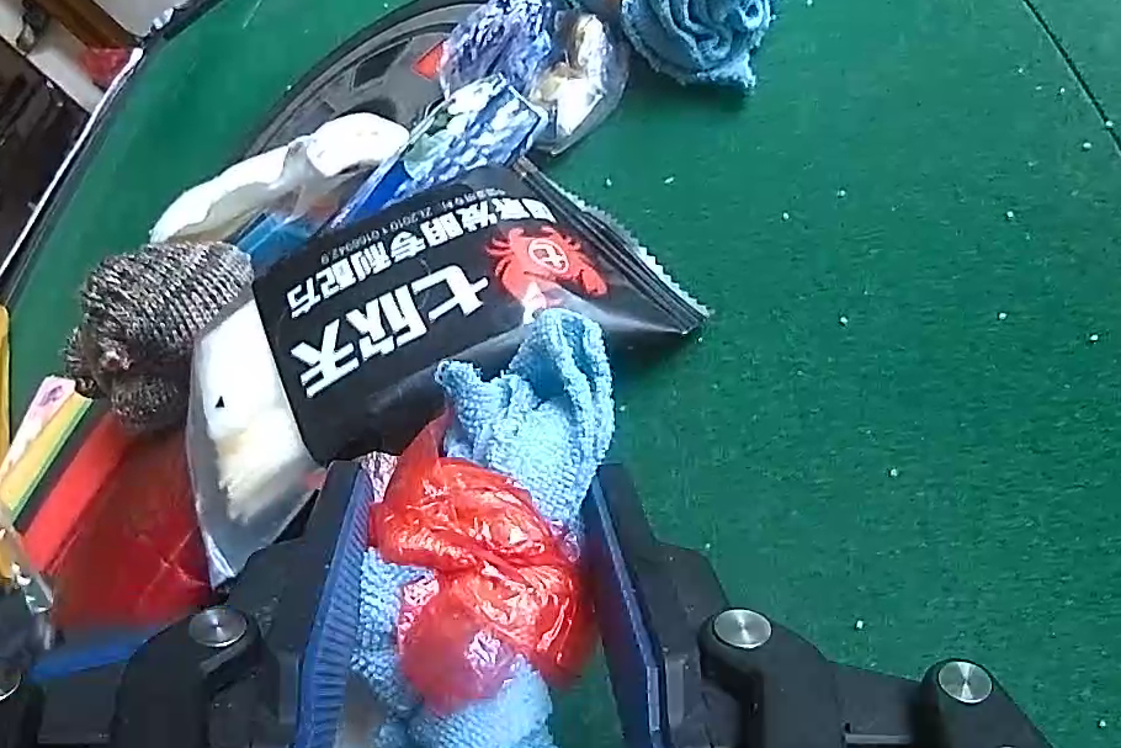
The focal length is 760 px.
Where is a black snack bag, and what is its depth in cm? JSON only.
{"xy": [452, 271], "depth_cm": 16.5}
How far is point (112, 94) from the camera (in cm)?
69.8
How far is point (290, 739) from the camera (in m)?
0.066
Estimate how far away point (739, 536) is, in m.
0.135
